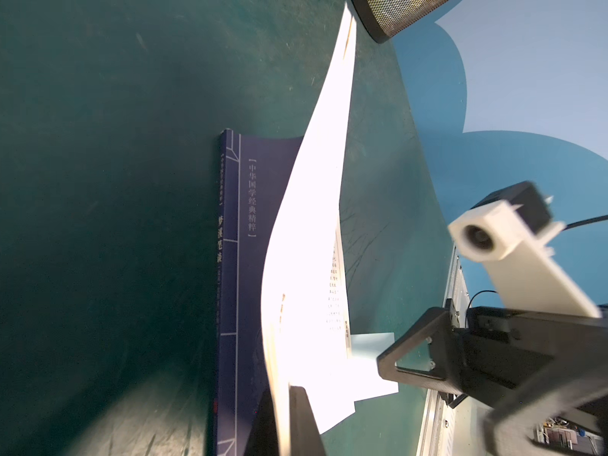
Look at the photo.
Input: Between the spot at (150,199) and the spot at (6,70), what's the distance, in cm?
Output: 6.1
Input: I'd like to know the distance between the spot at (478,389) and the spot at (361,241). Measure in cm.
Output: 15.3
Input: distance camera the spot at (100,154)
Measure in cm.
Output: 10.6
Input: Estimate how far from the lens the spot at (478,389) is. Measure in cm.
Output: 21.3
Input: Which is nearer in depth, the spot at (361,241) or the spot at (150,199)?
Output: spot at (150,199)
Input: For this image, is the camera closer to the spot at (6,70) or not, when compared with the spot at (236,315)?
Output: Yep.
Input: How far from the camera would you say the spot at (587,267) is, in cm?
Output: 57.0
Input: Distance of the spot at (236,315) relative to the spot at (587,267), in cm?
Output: 76.6
